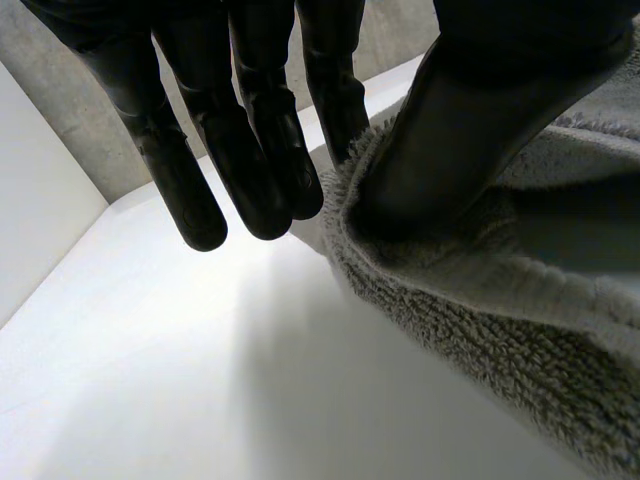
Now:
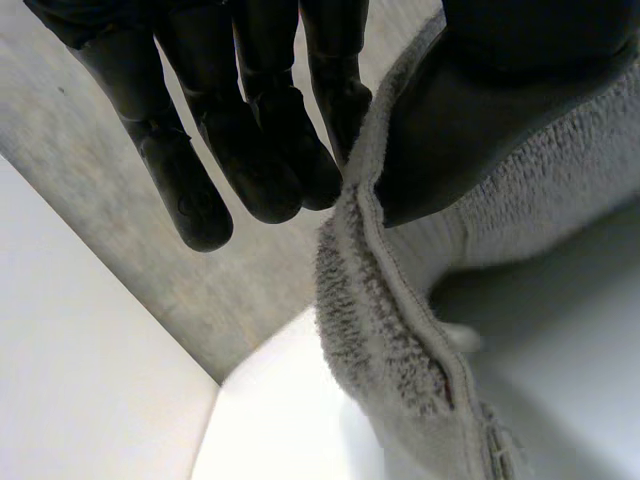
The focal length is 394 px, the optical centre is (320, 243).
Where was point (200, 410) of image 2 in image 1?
[85, 217]
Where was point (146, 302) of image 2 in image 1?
[49, 117]
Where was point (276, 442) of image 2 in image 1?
[126, 240]
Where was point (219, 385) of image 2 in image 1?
[109, 204]
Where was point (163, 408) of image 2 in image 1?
[50, 205]
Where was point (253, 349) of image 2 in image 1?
[144, 183]
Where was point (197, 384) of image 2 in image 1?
[87, 198]
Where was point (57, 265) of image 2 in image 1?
out of view
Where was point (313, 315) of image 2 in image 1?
hidden
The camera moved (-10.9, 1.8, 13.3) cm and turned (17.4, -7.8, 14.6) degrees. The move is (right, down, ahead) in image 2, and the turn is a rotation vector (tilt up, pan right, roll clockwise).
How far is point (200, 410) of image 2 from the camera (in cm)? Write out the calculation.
In image 1: (85, 217)
Lens distortion: small
Corrected for the turn = (85, 217) rotated by (-17.4, 7.8, -14.6) degrees = (159, 388)
Disparity in x = 159 - 200 = -41 px
Pixels from centre = 159 - 320 = -161 px
Depth = (focal length × move right - pixels from centre × move ahead) / disparity = (394 × (-10.9) - (-161) × 13.3) / (-41) = (-4294.6 - (-2141.3)) / (-41) = -2153.3 / (-41) = 52.5 cm
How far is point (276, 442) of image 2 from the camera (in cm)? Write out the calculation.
In image 1: (126, 240)
Lens distortion: small
Corrected for the turn = (126, 240) rotated by (-17.4, 7.8, -14.6) degrees = (200, 403)
Disparity in x = 200 - 276 = -76 px
Pixels from centre = 200 - 320 = -120 px
Depth = (focal length × move right - pixels from centre × move ahead) / disparity = (394 × (-10.9) - (-120) × 13.3) / (-76) = (-4294.6 - (-1596)) / (-76) = -2698.6 / (-76) = 35.5 cm
